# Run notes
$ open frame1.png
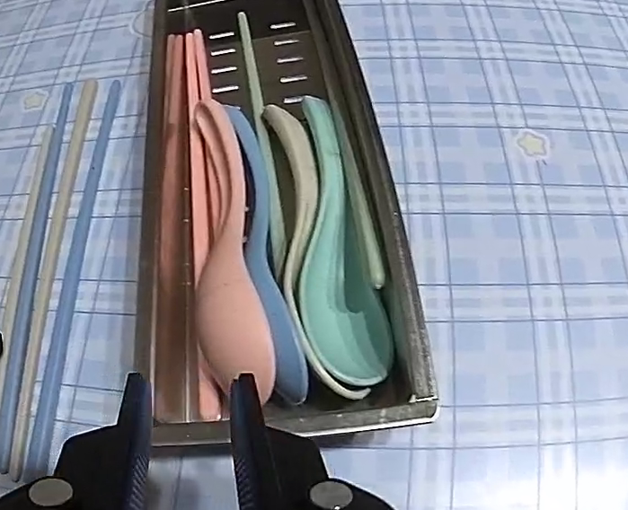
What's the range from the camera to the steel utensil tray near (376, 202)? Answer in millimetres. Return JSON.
{"estimate_mm": 203}
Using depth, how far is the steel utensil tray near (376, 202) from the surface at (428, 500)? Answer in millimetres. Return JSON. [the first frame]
{"estimate_mm": 111}
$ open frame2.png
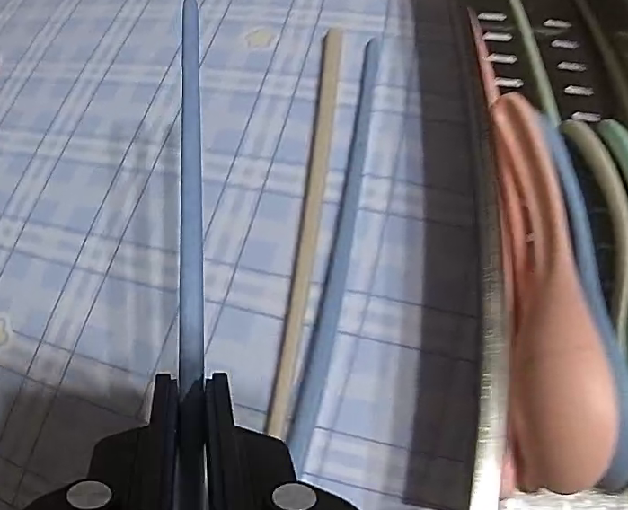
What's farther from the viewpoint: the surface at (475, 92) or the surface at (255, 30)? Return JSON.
{"estimate": "surface at (255, 30)"}
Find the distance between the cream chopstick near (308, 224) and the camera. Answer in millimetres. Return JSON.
{"estimate_mm": 212}
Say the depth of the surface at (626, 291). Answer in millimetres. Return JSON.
{"estimate_mm": 170}
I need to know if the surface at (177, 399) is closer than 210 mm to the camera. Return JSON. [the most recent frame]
{"estimate": true}
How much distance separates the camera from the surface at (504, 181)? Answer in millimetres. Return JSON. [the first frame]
{"estimate_mm": 248}
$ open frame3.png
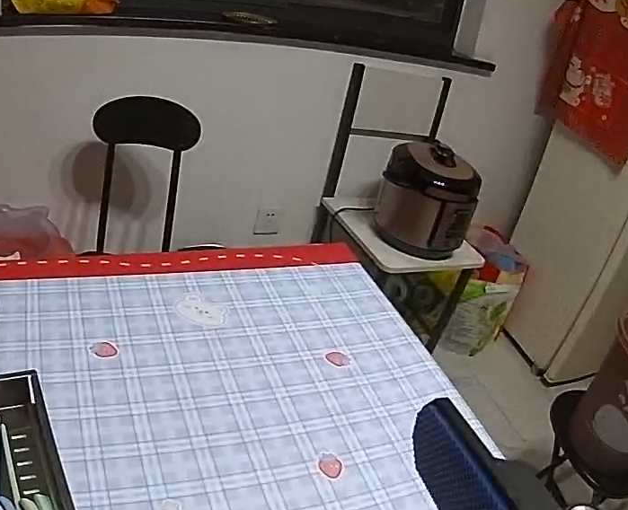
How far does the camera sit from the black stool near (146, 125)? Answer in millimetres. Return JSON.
{"estimate_mm": 1174}
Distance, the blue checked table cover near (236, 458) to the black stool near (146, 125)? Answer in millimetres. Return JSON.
{"estimate_mm": 885}
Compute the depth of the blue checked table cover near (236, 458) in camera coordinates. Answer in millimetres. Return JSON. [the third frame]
{"estimate_mm": 498}
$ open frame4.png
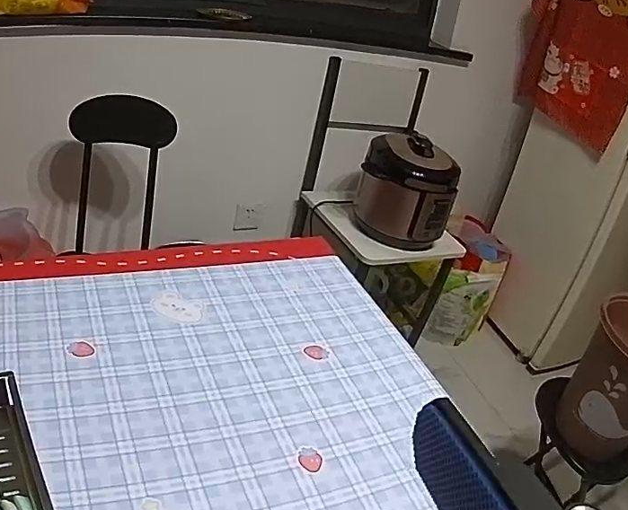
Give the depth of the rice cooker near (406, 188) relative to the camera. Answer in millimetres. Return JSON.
{"estimate_mm": 1427}
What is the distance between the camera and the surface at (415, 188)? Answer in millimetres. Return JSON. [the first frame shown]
{"estimate_mm": 250}
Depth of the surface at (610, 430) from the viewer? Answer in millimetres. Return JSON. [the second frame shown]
{"estimate_mm": 140}
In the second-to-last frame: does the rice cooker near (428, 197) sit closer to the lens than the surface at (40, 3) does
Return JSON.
{"estimate": false}
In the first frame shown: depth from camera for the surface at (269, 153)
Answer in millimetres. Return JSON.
{"estimate_mm": 250}
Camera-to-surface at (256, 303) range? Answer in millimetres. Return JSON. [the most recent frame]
{"estimate_mm": 707}
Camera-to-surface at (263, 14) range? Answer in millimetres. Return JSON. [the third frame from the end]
{"estimate_mm": 272}
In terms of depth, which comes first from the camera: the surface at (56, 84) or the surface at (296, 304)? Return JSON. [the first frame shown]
{"estimate": "surface at (296, 304)"}
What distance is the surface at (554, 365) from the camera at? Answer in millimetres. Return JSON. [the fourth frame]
{"estimate_mm": 1932}
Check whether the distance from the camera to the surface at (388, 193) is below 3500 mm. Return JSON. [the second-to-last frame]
{"estimate": true}
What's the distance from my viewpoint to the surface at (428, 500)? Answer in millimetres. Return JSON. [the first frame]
{"estimate_mm": 186}
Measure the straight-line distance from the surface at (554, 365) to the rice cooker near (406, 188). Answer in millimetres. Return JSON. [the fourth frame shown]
{"estimate_mm": 1030}
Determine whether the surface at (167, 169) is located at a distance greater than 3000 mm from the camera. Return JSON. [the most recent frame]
{"estimate": false}
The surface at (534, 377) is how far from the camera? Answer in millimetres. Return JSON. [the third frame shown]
{"estimate_mm": 1908}
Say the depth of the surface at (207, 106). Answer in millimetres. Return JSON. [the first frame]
{"estimate_mm": 254}
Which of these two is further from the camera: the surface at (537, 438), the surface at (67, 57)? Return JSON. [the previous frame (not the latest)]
{"estimate": "surface at (537, 438)"}
